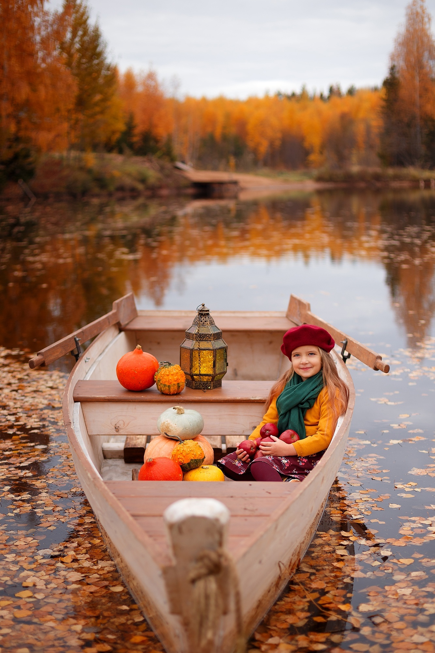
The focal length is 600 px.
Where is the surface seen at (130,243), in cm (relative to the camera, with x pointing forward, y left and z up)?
(1895, 278, 265)

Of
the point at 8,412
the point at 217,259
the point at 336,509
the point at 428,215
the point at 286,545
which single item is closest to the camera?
the point at 286,545

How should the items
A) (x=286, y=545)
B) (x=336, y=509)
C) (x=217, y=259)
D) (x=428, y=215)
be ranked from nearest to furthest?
(x=286, y=545)
(x=336, y=509)
(x=217, y=259)
(x=428, y=215)

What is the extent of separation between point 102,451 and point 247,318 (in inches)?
90.5

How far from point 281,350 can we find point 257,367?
98.7 inches

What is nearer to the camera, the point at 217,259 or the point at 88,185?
the point at 217,259

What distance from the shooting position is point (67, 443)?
5145 millimetres

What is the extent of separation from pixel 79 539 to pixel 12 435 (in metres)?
1.89

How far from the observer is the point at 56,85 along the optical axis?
31.3 m

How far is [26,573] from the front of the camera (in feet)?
10.8

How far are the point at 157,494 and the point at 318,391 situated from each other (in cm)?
125

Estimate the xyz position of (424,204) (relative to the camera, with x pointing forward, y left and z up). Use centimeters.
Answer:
(2947, -1023, 603)

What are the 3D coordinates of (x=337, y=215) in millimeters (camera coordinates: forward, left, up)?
(27000, -5466, 5037)

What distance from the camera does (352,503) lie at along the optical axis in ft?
13.2

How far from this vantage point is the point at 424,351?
739 centimetres

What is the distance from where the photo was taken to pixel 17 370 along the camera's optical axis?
6984mm

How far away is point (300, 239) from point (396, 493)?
16.0 metres

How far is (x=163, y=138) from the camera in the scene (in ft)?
184

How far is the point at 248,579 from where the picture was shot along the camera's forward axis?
227cm

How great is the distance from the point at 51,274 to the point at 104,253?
120 inches

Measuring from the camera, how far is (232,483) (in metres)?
2.96

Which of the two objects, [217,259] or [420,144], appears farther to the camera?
[420,144]

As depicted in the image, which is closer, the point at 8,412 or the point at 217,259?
the point at 8,412
